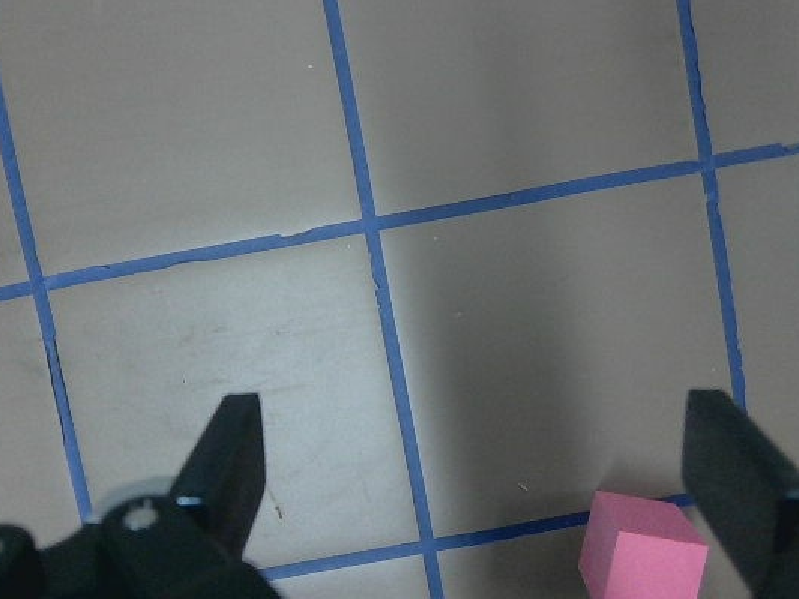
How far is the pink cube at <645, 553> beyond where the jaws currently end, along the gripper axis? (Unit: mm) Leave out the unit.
253
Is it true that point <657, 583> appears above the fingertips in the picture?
no
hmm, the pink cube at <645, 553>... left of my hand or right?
right
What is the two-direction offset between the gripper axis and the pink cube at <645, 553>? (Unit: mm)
125 to the right and 220 down
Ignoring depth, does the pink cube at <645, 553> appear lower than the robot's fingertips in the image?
yes
